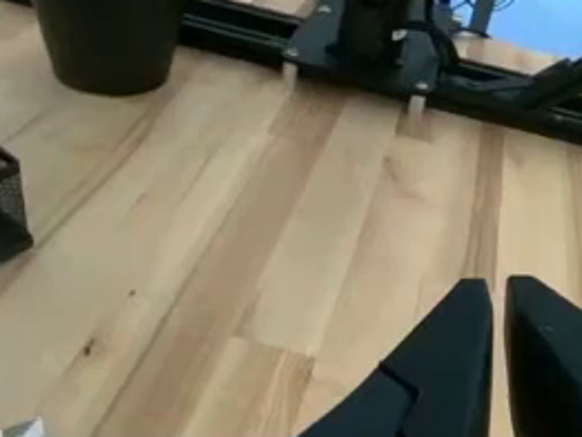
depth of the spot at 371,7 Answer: 56.3 centimeters
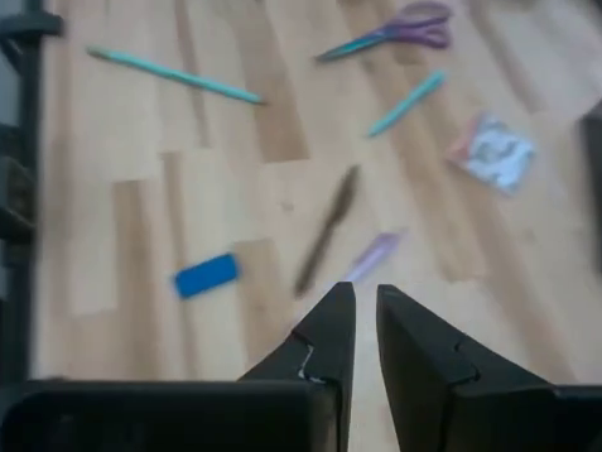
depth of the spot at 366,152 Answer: 40.5 centimeters
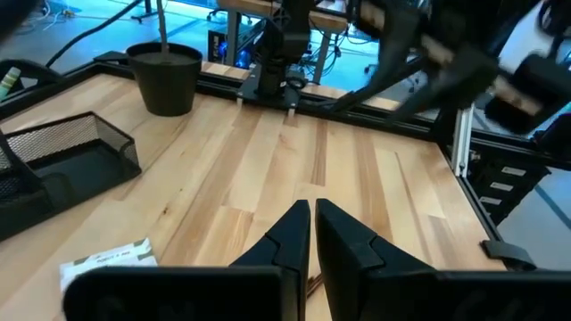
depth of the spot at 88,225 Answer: 30.7 centimeters
